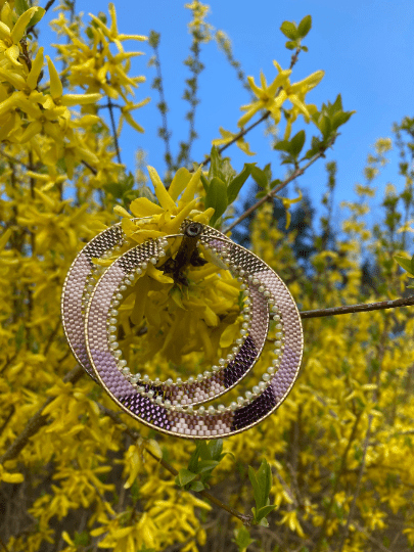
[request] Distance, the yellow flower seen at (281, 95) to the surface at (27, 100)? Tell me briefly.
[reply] That's roughly 9.2cm.
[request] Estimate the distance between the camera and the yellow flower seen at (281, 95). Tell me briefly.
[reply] Its depth is about 19.5cm.
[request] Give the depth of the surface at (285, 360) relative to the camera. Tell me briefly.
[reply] It's 12.7cm away.
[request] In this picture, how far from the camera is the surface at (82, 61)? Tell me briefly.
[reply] The surface at (82, 61) sits about 20.2cm away.
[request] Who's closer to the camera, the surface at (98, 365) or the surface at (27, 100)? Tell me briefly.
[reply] Looks like the surface at (98, 365).
